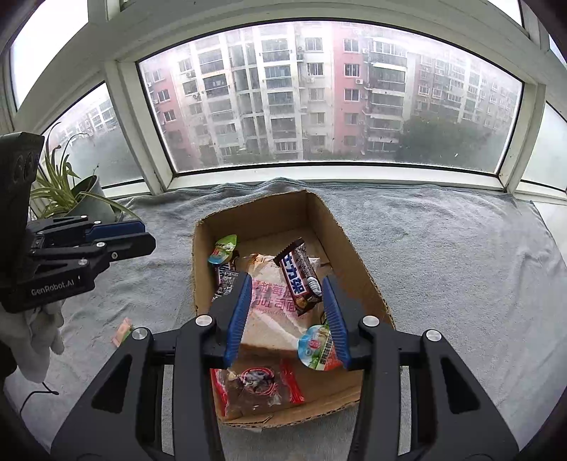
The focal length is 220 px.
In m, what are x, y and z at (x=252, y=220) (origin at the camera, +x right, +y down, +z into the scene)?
(-0.047, -0.005, 0.311)

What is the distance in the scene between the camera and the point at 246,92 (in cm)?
33.1

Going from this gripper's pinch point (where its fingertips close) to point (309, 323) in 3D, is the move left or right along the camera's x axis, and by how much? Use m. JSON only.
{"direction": "right", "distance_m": 0.022}

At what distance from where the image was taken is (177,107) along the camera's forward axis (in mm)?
348

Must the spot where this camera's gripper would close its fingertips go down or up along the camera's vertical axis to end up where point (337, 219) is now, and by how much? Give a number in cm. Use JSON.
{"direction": "up", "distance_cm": 4.4}

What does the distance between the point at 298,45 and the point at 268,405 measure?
1.569 ft

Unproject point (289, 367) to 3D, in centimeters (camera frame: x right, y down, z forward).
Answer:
(0.5, 15.0, 19.3)

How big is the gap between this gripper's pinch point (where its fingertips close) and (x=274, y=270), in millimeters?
111

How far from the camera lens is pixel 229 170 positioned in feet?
1.469

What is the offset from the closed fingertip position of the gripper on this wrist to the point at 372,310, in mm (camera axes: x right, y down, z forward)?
(88, 51, 67)

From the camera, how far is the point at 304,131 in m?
0.382

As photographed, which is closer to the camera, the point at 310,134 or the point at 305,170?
the point at 310,134

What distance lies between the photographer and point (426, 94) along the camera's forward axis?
29.1cm

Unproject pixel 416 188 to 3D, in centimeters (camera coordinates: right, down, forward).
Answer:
(26.6, -7.3, 38.0)

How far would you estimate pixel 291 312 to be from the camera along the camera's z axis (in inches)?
8.02

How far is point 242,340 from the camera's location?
19.0 centimetres

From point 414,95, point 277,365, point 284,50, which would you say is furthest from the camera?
point 414,95

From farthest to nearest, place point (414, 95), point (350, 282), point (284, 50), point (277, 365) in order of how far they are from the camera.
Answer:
1. point (414, 95)
2. point (284, 50)
3. point (350, 282)
4. point (277, 365)

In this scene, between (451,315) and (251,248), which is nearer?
(451,315)

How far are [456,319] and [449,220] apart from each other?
0.191 m

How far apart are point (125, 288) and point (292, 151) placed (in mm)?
397

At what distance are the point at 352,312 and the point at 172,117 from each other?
0.457 metres

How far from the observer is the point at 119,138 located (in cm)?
38.2

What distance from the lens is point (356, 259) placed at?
8.72 inches

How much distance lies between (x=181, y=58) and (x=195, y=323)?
1.367 feet

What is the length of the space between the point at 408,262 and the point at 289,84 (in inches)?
13.47

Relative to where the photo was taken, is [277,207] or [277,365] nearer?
[277,365]
